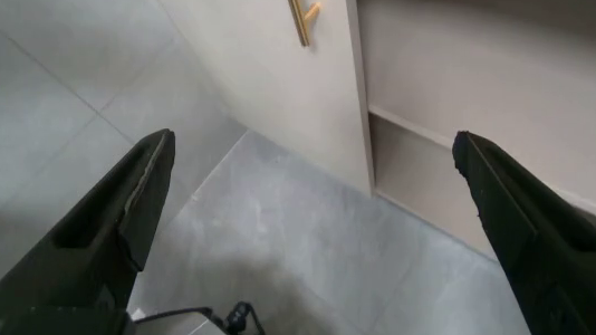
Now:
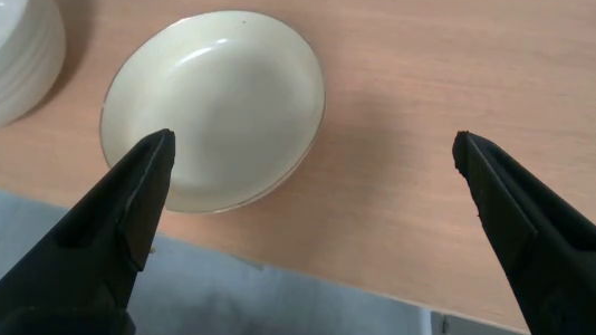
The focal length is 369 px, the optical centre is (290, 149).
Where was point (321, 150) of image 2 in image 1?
out of view
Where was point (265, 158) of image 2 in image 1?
out of view
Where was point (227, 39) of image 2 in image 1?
out of view
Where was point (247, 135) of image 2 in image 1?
out of view
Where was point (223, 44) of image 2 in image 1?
out of view
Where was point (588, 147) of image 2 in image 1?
out of view
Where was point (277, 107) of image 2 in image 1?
out of view
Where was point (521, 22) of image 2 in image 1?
out of view
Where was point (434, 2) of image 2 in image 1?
out of view
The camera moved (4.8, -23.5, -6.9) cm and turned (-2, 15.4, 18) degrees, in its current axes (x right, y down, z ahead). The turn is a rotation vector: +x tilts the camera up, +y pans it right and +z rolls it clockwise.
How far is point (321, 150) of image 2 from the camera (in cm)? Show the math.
Same point in image 1: out of view, so can't triangulate
Estimated depth ≈ 22.5 cm
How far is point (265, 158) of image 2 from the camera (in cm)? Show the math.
Same point in image 1: out of view, so can't triangulate
Estimated depth ≈ 22.5 cm
